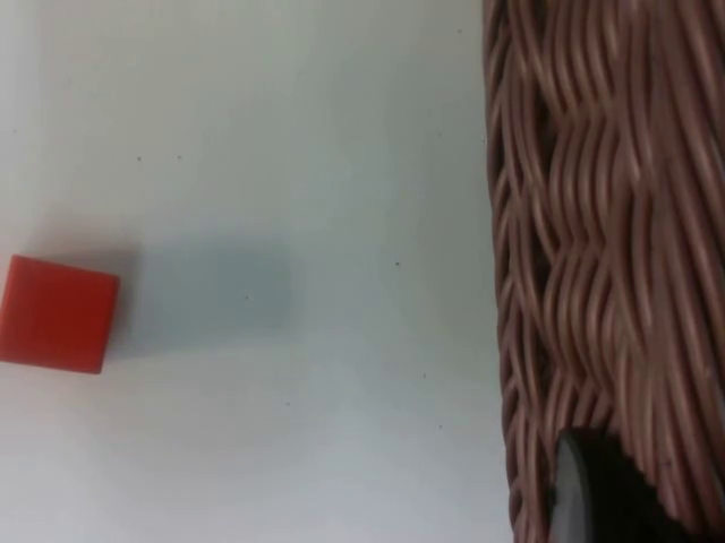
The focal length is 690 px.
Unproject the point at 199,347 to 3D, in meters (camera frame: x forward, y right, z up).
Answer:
(0.248, -0.059, -0.023)

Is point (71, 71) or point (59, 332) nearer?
point (59, 332)

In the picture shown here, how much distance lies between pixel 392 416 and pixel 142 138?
143 mm

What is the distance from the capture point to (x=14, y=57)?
223 mm

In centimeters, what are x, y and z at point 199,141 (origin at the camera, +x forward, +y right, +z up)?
(25.0, -6.0, 5.1)

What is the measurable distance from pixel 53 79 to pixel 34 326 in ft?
0.28

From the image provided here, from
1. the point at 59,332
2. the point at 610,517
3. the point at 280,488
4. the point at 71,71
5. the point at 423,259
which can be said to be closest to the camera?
the point at 610,517

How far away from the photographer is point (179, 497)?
0.24 m

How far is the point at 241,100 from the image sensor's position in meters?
0.26

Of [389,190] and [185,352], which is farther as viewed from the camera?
[389,190]

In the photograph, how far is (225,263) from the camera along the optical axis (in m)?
0.25

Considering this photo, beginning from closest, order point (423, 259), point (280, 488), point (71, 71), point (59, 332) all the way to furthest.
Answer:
1. point (59, 332)
2. point (71, 71)
3. point (280, 488)
4. point (423, 259)

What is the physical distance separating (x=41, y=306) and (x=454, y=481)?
0.18m

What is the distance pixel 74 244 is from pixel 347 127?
0.368ft

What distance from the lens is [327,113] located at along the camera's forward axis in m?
0.27

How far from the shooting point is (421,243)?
29.3 cm

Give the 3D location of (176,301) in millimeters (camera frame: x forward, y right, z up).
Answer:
(245, -67, -6)

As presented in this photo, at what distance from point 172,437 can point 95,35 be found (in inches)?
5.47

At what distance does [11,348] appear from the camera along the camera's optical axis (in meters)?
0.20

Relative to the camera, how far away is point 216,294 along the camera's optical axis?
251mm

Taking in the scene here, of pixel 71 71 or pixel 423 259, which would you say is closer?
pixel 71 71

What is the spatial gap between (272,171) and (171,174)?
1.48 inches

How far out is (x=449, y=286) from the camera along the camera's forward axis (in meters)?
0.30
